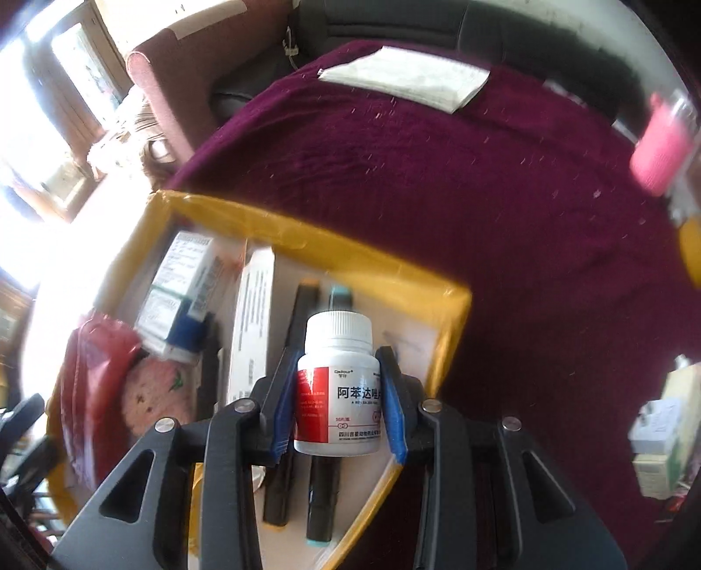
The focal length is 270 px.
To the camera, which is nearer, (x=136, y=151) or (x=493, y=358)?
(x=493, y=358)

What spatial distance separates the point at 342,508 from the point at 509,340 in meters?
0.137

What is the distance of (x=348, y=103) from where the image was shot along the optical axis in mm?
255

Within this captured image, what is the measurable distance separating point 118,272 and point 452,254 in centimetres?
25.3

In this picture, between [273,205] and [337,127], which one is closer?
[273,205]

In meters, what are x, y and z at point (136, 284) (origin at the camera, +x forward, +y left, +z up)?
(0.178, 0.166, 0.003)

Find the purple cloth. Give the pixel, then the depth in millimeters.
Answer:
[504,189], 184 millimeters

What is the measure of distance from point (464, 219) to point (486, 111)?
188 millimetres

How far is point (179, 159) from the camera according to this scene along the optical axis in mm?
1083

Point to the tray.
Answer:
[451,325]

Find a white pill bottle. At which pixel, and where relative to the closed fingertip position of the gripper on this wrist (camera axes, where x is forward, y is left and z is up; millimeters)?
(338,386), offset (-38, 1, 2)

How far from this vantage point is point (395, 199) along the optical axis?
0.623 feet

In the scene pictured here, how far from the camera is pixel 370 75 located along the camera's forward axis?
0.274m

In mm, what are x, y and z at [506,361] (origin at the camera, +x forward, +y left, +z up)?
(135, -101, -44)

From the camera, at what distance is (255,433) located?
70mm

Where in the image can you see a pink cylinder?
(660, 145)

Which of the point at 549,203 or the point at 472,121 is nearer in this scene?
the point at 549,203

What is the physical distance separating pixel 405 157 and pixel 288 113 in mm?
148

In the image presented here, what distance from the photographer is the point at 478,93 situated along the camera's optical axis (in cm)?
25.0

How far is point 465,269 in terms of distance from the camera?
0.161m

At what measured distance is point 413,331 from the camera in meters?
0.142
